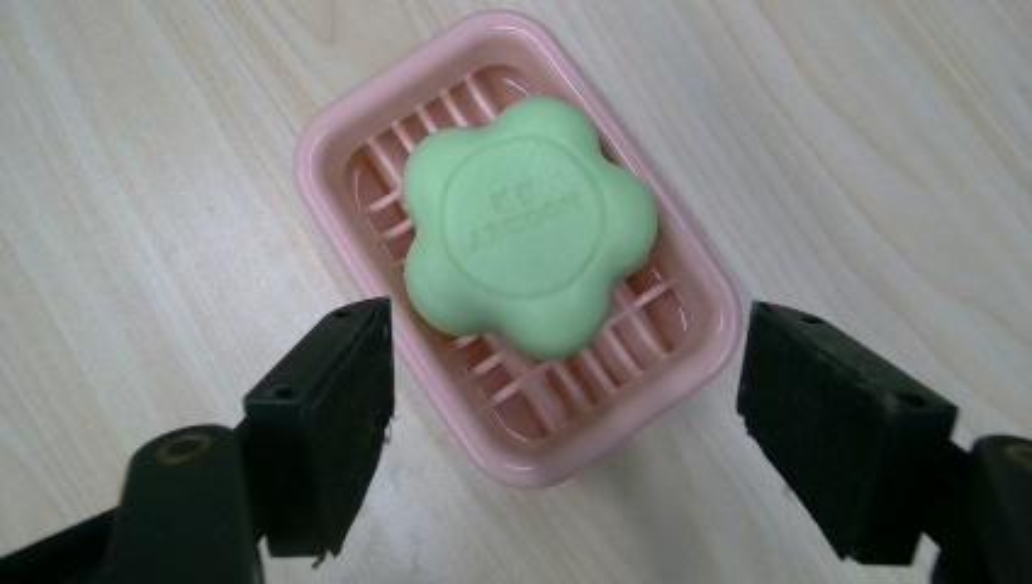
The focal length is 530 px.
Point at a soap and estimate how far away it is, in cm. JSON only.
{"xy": [524, 210], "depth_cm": 12.4}
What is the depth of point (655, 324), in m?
0.16
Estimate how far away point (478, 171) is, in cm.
12.5
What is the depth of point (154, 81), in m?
0.19
